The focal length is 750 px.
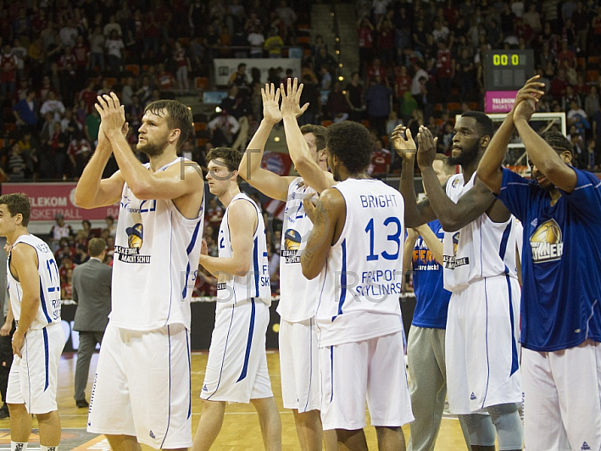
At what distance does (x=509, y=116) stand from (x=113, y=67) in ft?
62.9

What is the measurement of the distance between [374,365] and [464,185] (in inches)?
56.5

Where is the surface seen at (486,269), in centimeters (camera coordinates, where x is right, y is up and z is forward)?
(117, -27, 471)

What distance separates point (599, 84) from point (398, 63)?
18.3 ft

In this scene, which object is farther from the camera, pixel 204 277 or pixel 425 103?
pixel 425 103

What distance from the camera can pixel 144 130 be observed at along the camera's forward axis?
4508 mm

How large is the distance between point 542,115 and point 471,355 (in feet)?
30.7

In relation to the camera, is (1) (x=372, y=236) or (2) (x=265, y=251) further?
(2) (x=265, y=251)

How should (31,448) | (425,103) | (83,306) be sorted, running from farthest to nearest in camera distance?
(425,103), (83,306), (31,448)

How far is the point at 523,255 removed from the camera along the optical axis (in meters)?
4.19

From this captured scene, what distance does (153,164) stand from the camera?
4.56 meters

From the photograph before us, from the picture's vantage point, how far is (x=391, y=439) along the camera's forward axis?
4264 mm

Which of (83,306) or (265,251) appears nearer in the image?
(265,251)

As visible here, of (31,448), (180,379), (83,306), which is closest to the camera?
(180,379)

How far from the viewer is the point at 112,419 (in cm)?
422

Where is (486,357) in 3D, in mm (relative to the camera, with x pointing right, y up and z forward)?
(1139, -805, 4598)

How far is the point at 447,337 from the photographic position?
481cm

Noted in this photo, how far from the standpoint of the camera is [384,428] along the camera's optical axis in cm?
428

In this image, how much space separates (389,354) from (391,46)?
63.5 feet

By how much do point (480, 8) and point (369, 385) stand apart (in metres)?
21.2

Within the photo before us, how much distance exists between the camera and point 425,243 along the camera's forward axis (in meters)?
5.55

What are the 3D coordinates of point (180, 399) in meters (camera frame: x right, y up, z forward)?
(-0.68, -0.98, 4.23)

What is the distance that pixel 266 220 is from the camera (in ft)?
54.4
